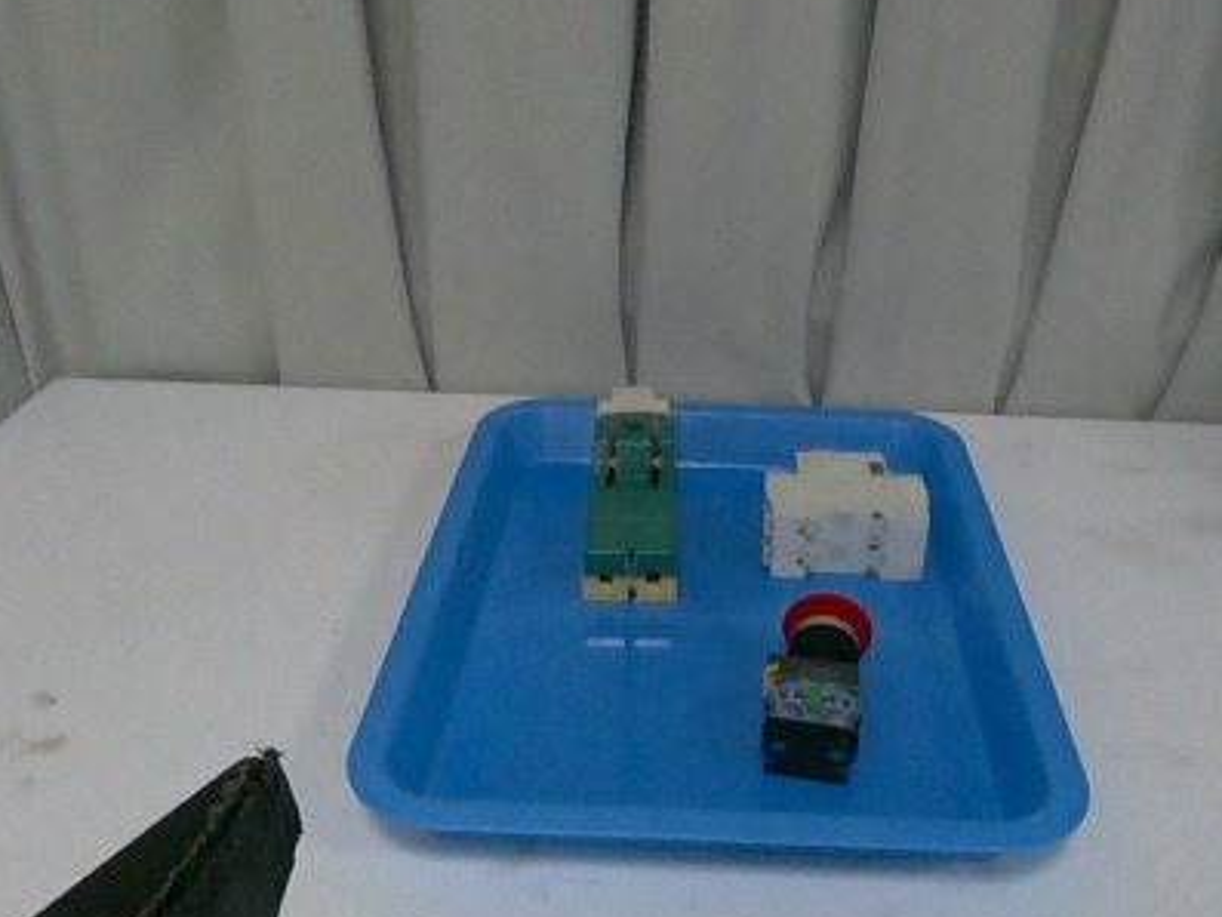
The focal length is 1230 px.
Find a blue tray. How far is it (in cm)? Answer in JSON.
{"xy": [534, 709], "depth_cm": 50.4}
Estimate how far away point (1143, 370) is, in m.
0.727
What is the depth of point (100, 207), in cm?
69.4
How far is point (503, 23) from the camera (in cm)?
61.3
